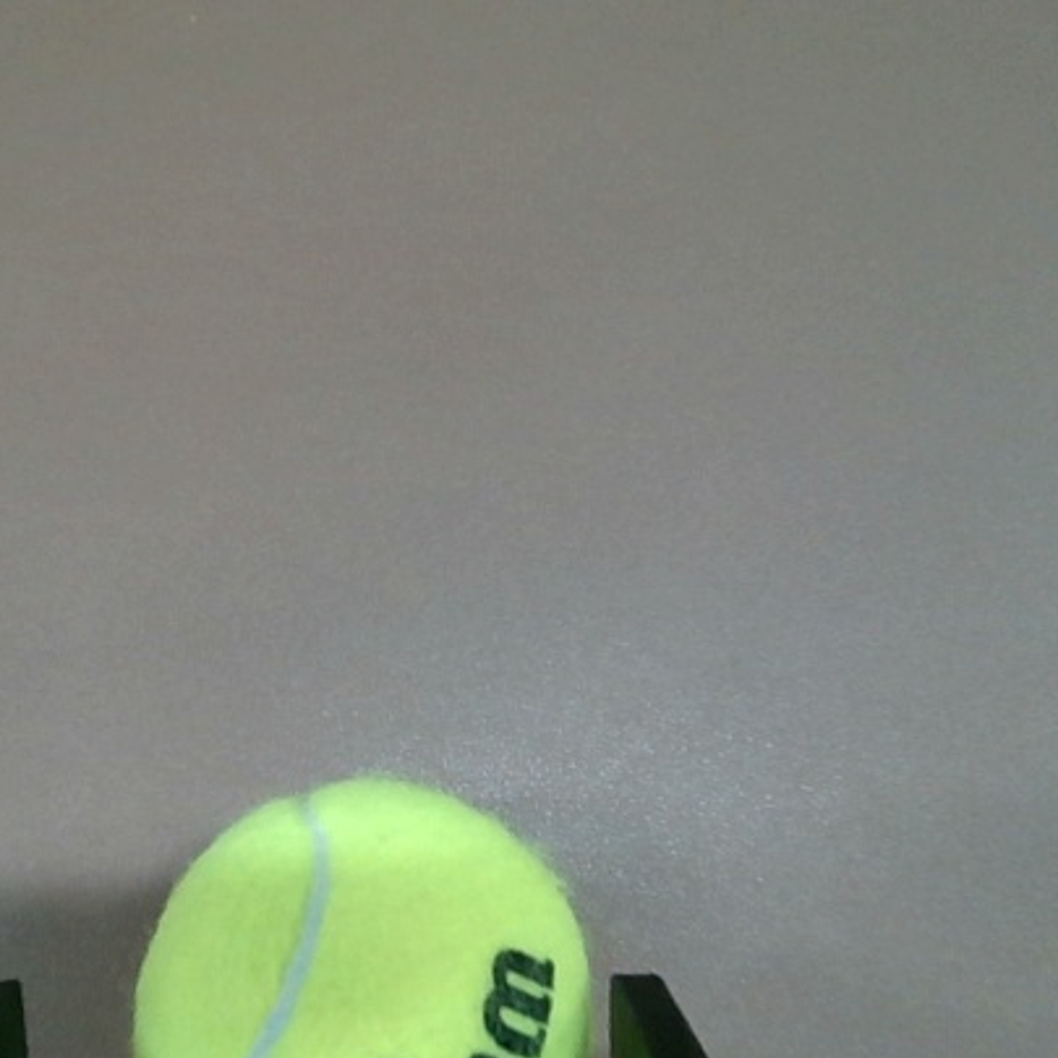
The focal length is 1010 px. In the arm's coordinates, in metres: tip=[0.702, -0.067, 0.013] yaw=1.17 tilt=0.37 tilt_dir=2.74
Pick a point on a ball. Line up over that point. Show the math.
Ball: at (367, 1020)
Going straight down, the gripper lands at: (318, 998)
Error right in the image ≈ 0.009 m
Error up in the image ≈ 0.002 m
Image right, in the arm's axes = (cos(yaw), sin(yaw)) = (cos(1.17), sin(1.17)) = (0.390, 0.921)
Image up, in the arm's axes = (-sin(yaw), cos(yaw)) = (-0.921, 0.390)
Move = error right × image right + error up × image up = 0.009 × (0.390, 0.921) + 0.002 × (-0.921, 0.390) = (0.002, 0.009) m
Goal = tip + move = (0.702, -0.067) + (0.002, 0.009) = (0.704, -0.058) m
Distance to move = √(0.002² + 0.009²) = 0.009 m
Lined up before moving (within 0.02 m)? 0.009 < 0.02, so yes
